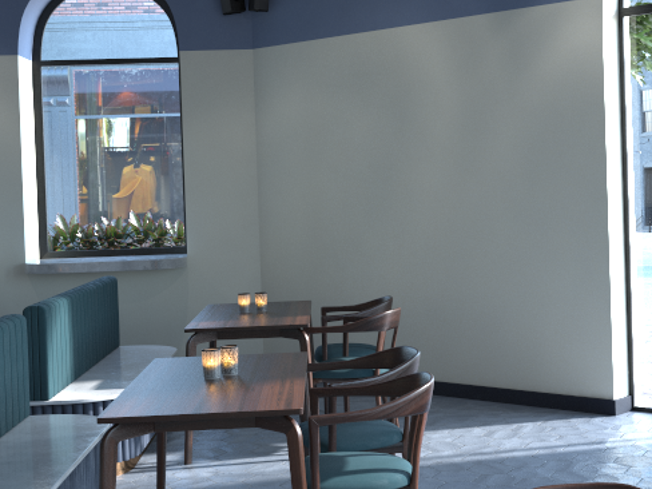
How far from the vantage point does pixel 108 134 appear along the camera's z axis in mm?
10253

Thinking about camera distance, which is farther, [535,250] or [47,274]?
[47,274]

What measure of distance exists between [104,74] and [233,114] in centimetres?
128

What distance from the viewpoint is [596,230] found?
7.53m

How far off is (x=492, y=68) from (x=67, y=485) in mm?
4435

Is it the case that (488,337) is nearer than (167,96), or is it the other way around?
(488,337)

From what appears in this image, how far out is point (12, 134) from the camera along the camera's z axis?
9.76m

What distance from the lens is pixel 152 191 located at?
10275 mm

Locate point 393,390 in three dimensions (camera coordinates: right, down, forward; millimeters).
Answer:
(267, 574, 4668)

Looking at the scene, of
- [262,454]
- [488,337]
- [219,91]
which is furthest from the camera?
[219,91]

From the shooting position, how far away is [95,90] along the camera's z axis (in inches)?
403

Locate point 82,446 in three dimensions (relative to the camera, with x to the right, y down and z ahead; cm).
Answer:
(-103, 86, 513)

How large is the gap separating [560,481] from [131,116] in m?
5.65

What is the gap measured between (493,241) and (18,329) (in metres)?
3.56

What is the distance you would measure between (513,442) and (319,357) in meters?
1.39

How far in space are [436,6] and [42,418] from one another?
13.7 feet

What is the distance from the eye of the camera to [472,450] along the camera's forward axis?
6708 millimetres

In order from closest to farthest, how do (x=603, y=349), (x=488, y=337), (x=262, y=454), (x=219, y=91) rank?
(x=262, y=454), (x=603, y=349), (x=488, y=337), (x=219, y=91)

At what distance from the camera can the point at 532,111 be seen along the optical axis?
783cm

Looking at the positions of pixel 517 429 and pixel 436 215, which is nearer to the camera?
pixel 517 429

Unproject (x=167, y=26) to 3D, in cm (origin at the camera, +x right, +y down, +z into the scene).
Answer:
(-135, -187, 1021)

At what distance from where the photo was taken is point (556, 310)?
7.78m

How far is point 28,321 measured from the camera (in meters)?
6.31
